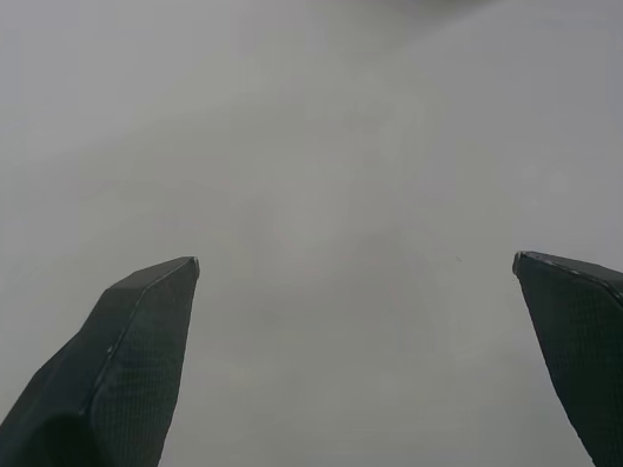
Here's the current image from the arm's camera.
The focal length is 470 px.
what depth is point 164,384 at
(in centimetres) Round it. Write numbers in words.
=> eight centimetres
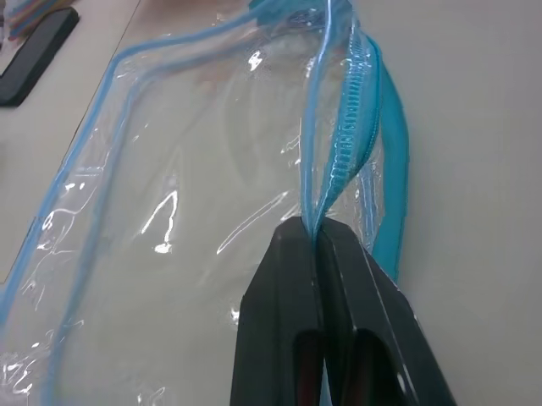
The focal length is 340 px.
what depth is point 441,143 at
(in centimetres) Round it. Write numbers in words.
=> sixteen centimetres
